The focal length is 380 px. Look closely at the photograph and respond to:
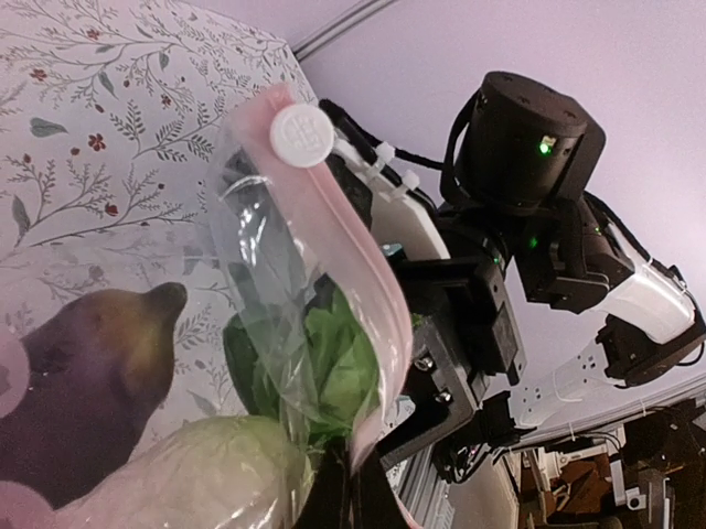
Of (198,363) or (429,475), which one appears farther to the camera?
(429,475)

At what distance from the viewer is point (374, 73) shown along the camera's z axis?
0.690 m

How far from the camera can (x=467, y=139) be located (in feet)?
0.602

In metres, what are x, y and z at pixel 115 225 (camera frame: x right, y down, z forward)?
(-0.172, -0.025, 0.240)

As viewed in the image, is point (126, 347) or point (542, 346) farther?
point (542, 346)

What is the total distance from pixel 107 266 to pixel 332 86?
0.634 meters

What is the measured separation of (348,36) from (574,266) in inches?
27.03

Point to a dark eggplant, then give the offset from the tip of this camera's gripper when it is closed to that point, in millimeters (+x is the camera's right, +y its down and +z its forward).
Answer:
(98, 375), offset (-151, 18, 92)

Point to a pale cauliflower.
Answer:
[210, 473]

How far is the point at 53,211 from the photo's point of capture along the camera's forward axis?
0.197m

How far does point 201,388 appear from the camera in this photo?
254 millimetres

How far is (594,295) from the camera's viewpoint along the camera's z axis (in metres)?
0.204

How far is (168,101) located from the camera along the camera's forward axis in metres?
0.327

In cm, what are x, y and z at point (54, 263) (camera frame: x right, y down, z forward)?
(-18.7, 0.3, 18.8)

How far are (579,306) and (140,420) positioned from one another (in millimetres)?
291

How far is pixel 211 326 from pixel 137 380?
0.085m

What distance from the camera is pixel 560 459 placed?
1144mm

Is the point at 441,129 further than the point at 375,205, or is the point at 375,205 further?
the point at 441,129

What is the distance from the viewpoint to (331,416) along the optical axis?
92 millimetres
